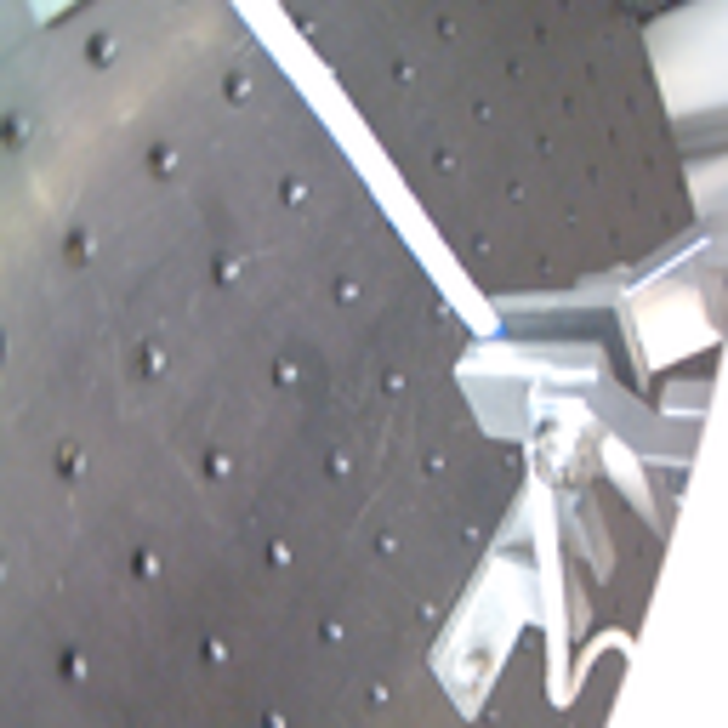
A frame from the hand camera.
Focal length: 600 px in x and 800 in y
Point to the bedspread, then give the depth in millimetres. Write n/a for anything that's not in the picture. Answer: n/a
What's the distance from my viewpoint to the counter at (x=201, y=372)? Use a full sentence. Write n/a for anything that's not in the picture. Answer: Relative to the camera, the counter at (x=201, y=372) sits at a depth of 137 millimeters.
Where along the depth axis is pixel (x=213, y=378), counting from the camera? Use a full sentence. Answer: Measured from the camera, pixel (x=213, y=378) is 139 millimeters away.
